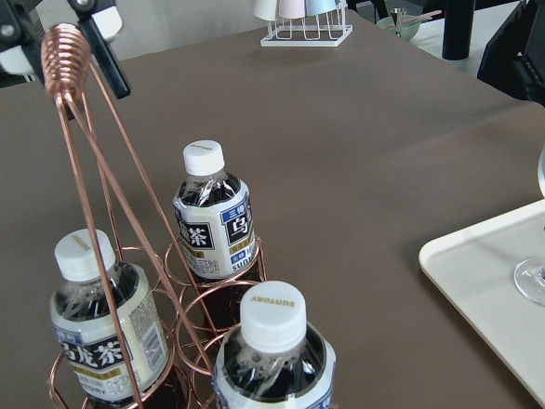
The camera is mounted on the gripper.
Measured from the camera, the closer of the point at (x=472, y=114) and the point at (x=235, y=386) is the point at (x=235, y=386).
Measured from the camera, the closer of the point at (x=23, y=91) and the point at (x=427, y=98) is the point at (x=427, y=98).
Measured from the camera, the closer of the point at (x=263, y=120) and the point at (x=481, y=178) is the point at (x=481, y=178).
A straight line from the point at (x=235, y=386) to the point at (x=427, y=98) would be 72.7 cm long.
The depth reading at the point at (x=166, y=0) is 175.7 cm.
